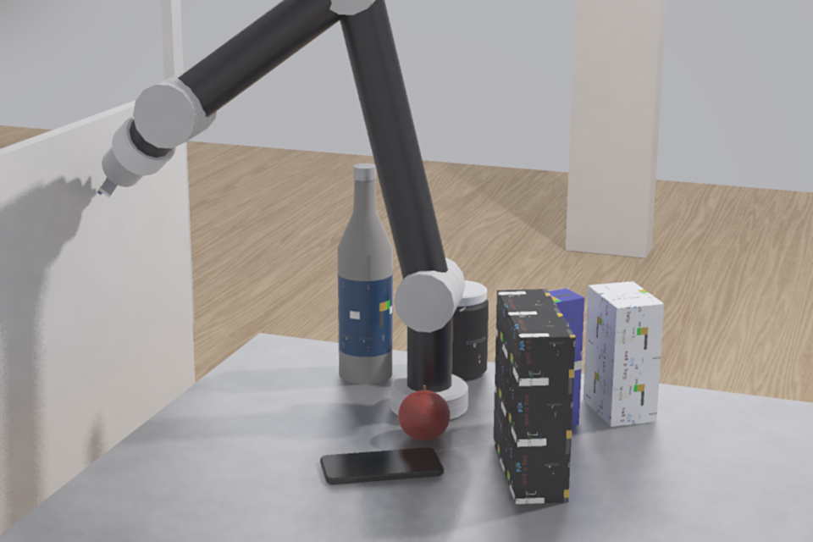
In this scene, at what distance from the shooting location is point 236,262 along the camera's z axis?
203.56 inches

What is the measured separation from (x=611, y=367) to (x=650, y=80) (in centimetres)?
334.2

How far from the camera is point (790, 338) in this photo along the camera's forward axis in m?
4.453

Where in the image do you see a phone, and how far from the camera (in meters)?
[381, 466], 1.736 meters

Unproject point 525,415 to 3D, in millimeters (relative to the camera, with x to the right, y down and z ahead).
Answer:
(134, 162, 1627)

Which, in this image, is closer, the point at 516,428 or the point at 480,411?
the point at 516,428

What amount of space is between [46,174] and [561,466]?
735 millimetres

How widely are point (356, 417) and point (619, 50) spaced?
133.71 inches

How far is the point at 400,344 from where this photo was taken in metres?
4.389

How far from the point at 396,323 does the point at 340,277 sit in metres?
2.596

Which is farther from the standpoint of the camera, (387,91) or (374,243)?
(374,243)

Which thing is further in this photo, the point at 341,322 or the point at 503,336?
the point at 341,322

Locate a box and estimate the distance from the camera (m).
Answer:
(533, 395), 1.621 m

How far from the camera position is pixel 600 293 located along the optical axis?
73.76 inches

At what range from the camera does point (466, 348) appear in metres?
2.001

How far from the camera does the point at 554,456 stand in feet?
5.399

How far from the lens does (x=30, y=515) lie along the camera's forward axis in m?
1.630

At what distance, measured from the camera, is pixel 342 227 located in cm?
561.8

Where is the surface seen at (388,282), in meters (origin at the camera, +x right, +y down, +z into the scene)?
(-0.025, 0.016, 1.980)
